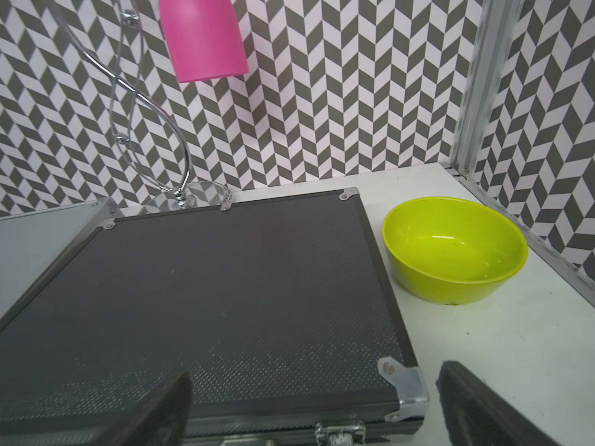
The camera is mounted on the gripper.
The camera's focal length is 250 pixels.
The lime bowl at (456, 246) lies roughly 28.7 centimetres from the fingertips.
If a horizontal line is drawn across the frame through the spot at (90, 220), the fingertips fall below it.
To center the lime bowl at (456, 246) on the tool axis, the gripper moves 19.5 centimetres right and 6.4 centimetres down.
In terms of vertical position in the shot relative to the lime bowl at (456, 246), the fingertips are further down.
